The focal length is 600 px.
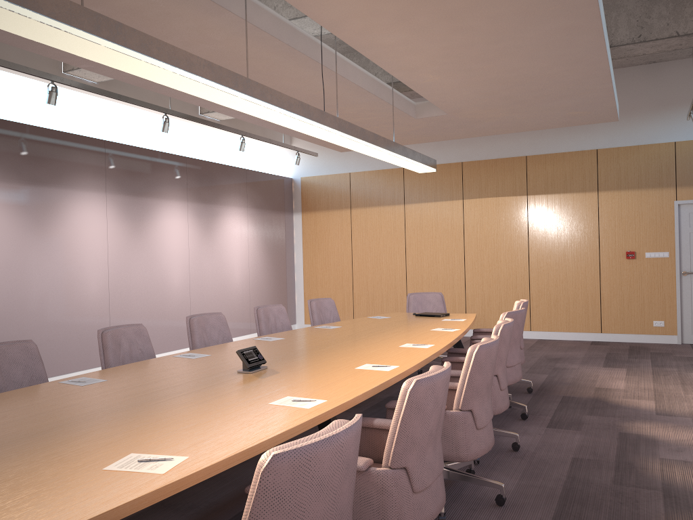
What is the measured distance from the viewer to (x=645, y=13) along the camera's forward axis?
22.0ft

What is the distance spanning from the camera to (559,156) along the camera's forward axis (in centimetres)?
974

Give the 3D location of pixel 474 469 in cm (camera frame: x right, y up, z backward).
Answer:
(85, -140, -401)

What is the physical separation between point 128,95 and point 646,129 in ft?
25.0

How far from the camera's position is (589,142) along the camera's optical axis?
9543mm

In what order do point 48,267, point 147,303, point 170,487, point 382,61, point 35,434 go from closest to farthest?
point 170,487
point 35,434
point 382,61
point 48,267
point 147,303

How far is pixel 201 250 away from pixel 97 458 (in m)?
7.50

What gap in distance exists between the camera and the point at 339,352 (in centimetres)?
436

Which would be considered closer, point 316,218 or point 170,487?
point 170,487

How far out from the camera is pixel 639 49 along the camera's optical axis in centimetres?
694

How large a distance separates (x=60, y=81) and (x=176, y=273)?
12.3 feet

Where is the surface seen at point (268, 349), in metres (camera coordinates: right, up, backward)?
(-0.60, -0.68, -4.58)

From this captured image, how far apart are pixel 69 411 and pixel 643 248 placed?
8728mm

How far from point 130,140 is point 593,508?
7574 mm

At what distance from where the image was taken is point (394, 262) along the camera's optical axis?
36.2 feet

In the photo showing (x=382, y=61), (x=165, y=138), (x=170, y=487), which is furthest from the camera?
(x=165, y=138)

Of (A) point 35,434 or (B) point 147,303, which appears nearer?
(A) point 35,434

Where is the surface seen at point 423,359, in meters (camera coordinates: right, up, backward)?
(0.51, -0.66, -3.96)

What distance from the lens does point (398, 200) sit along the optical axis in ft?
36.0

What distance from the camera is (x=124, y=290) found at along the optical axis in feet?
26.3

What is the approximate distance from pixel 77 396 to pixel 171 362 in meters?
1.00

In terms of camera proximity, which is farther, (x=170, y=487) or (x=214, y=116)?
(x=214, y=116)

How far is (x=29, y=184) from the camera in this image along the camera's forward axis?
6.81 meters
